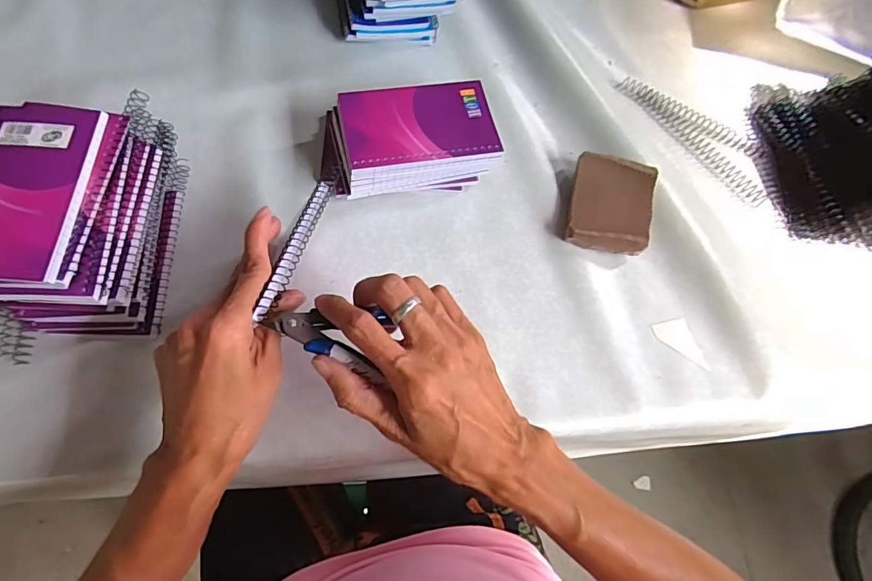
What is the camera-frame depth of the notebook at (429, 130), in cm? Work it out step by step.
Edges: (341, 133), (492, 117)
True span across the line of sight ≈ 12.9 cm
Span in the image = √((492 − 341)² + (133 − 117)²) = 152 px
Focal length ≈ 460 px
Distance = focal length × true span / span in the image = 460 × 12.9 / 152 = 39.0 cm
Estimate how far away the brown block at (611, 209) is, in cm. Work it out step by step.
Edges: (621, 158), (604, 252)
True span across the line of sight ≈ 8.5 cm
Span in the image = √((621 − 604)² + (252 − 158)²) = 96 px
Distance = focal length × true span / span in the image = 460 × 8.5 / 96 = 40.7 cm
